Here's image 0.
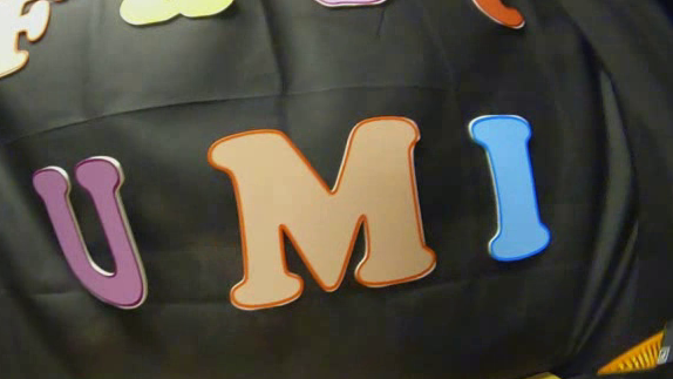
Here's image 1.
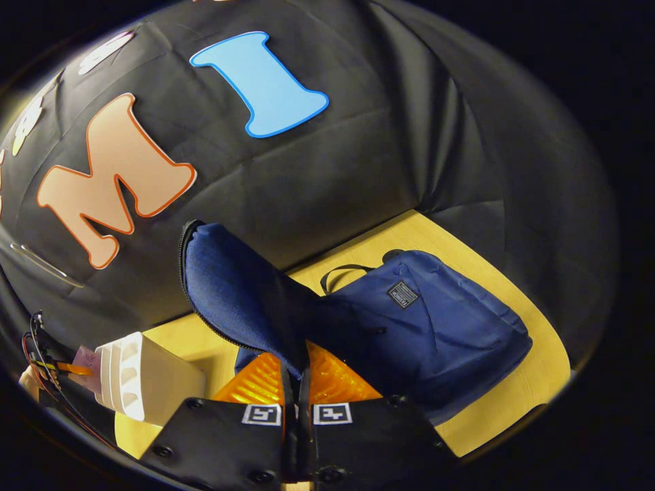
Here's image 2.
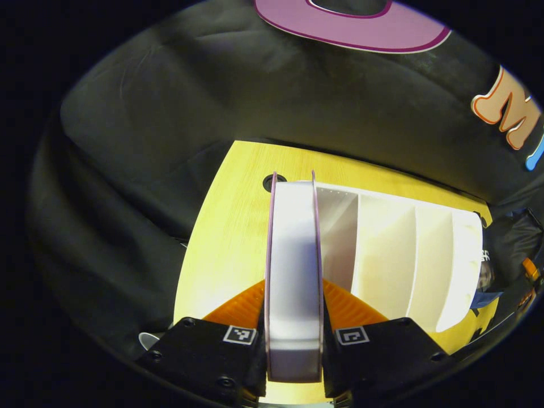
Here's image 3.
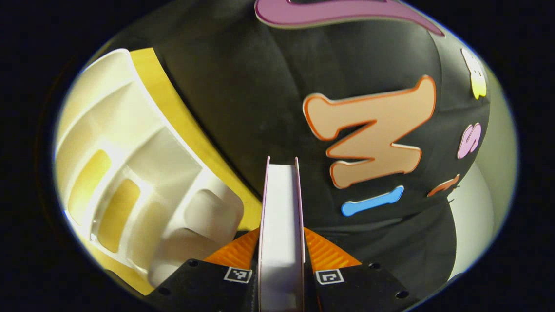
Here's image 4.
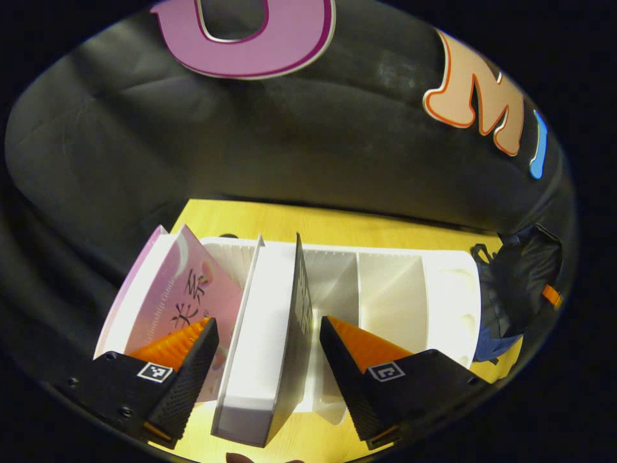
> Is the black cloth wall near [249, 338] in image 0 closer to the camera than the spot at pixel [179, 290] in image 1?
no
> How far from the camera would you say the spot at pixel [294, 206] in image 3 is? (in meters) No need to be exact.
0.12 metres
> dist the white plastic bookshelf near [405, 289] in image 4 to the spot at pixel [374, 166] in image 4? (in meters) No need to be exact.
0.22 metres
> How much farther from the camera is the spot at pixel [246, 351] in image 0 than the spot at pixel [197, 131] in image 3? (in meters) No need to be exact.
0.27 metres
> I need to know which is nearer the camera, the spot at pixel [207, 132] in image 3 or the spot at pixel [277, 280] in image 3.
the spot at pixel [277, 280] in image 3
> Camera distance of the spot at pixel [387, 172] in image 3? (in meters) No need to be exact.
0.25 metres
